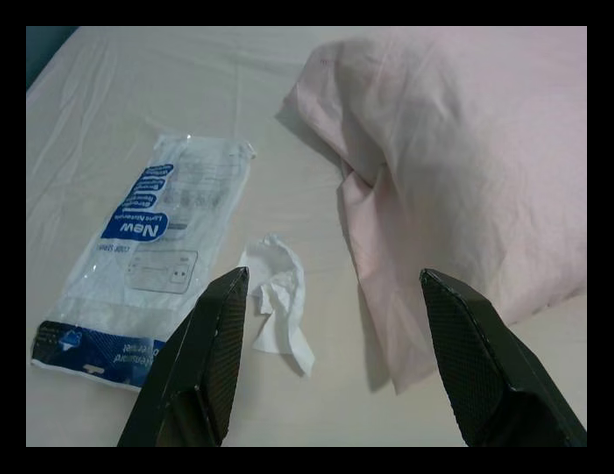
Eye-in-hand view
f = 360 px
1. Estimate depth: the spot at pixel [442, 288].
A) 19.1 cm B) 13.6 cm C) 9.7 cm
C)
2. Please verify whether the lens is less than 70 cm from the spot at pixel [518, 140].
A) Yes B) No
A)
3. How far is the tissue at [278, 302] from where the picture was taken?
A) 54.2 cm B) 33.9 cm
B)
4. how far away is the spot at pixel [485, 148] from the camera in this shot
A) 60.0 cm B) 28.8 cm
B)
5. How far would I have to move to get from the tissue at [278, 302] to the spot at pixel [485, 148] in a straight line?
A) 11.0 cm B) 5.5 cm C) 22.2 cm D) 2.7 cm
C)
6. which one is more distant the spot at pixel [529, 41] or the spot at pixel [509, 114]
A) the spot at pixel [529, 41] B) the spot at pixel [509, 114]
A)
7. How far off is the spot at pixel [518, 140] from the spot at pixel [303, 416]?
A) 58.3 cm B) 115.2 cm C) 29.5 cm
C)
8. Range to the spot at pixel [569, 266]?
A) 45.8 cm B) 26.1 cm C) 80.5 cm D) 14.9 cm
B)
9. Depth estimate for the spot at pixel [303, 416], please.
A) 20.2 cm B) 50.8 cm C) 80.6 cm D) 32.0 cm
D)
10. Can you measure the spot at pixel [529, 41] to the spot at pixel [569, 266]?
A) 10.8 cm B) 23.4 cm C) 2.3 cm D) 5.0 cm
B)
